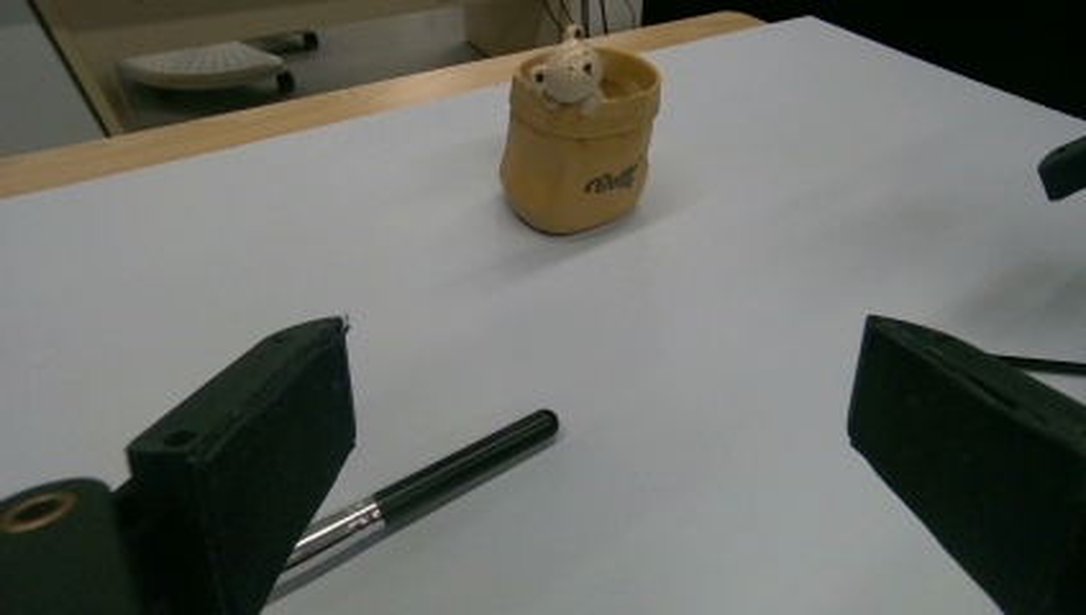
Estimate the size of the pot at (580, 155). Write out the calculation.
Real size ≈ 9.6 cm
Edges: (560, 233), (594, 47)
Size in pixels = sqrt((594 - 560)^2 + (233 - 47)^2) = 189 px
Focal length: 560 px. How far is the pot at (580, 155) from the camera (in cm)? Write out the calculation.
Distance from the camera = focal length * real size / size in pixels = 560 * 9.6 / 189 = 28.4 cm
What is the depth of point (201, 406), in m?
0.065
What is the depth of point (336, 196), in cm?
33.2
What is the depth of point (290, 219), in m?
0.314
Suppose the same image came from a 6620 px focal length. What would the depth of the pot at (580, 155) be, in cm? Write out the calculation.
Distance from the camera = focal length * real size / size in pixels = 6620 * 9.6 / 189 = 336.3 cm
